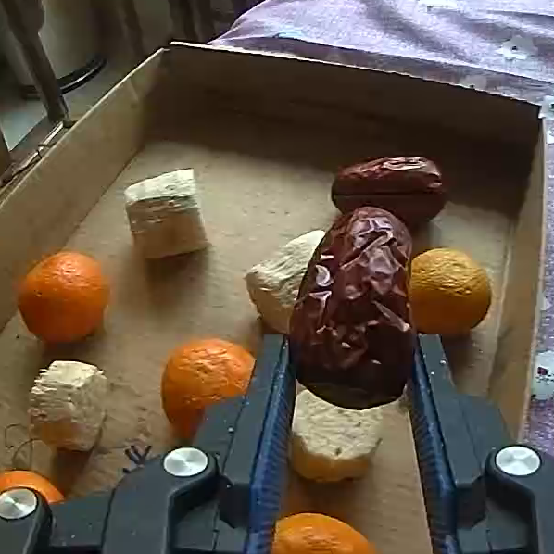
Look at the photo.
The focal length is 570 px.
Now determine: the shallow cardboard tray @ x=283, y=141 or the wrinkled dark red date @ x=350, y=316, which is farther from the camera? the shallow cardboard tray
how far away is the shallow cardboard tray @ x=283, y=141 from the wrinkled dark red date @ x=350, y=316 roughly 192 millimetres
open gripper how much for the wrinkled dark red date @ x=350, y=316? roughly 24 millimetres
